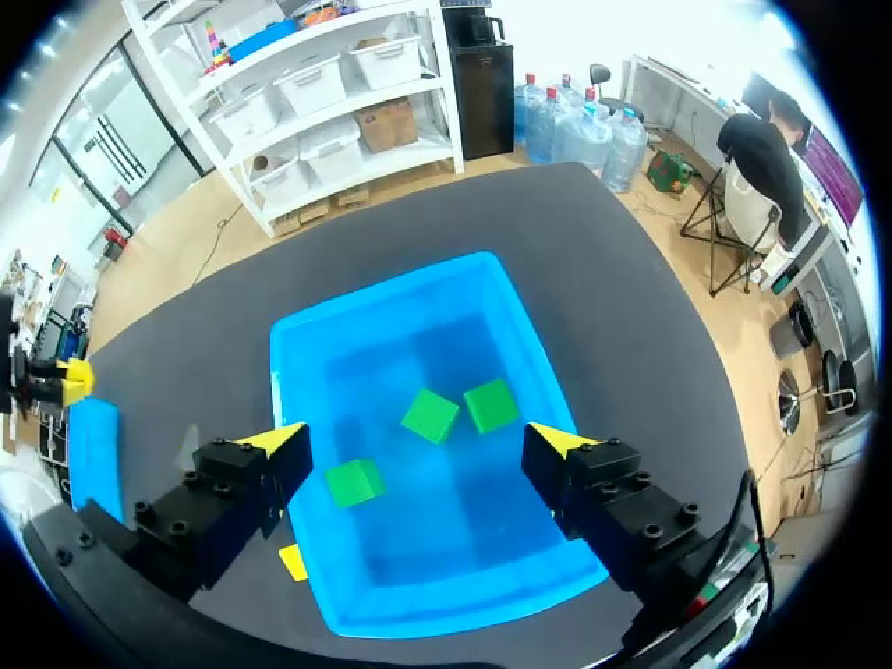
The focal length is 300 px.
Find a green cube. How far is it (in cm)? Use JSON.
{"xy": [432, 414], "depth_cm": 19.0}
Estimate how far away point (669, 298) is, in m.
0.228
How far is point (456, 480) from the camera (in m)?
0.195
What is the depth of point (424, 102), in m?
1.265
